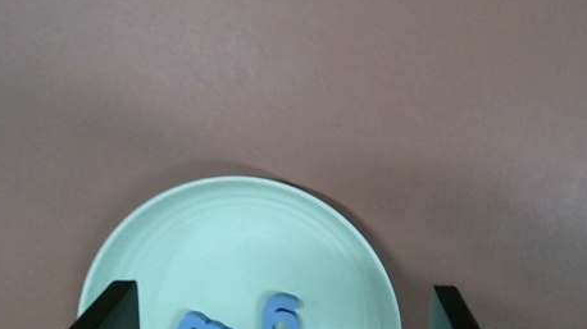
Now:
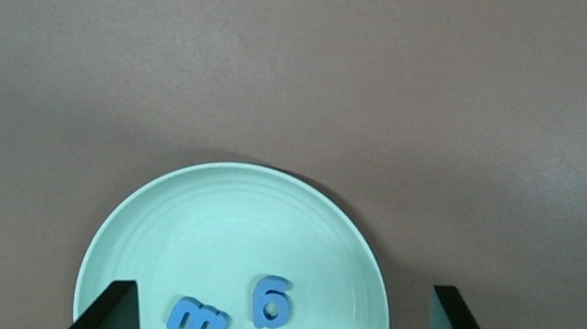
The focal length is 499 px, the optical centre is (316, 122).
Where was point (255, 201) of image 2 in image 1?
[268, 216]
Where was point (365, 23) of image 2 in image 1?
[387, 38]
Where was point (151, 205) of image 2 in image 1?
[162, 216]
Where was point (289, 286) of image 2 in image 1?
[299, 304]
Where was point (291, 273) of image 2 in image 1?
[302, 291]
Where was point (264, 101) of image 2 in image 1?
[281, 114]
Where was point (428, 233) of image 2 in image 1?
[444, 255]
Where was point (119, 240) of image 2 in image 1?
[127, 250]
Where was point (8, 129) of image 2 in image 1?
[17, 132]
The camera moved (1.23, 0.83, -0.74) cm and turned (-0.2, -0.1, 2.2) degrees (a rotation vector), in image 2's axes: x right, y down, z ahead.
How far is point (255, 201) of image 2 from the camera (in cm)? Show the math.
In image 1: (268, 216)
Lens distortion: small
Without the rotation = (268, 216) rotated by (0.2, 0.1, -2.2) degrees = (273, 216)
Shift in x = 273 - 255 = 18 px
Pixels from centre = 273 - 316 = -43 px
Depth = (focal length · move right - pixels from centre · move ahead) / shift = (499 · 1.23 - (-43) · (-0.74)) / 18 = (613.77 - 31.82) / 18 = 581.95 / 18 = 32.3 cm
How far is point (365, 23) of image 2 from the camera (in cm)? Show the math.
In image 1: (387, 38)
Lens distortion: small
Without the rotation = (387, 38) rotated by (0.2, 0.1, -2.2) degrees = (385, 34)
Shift in x = 385 - 365 = 20 px
Pixels from centre = 385 - 316 = 69 px
Depth = (focal length · move right - pixels from centre · move ahead) / shift = (499 · 1.23 - 69 · (-0.74)) / 20 = (613.77 - (-51.06)) / 20 = 664.83 / 20 = 33.2 cm
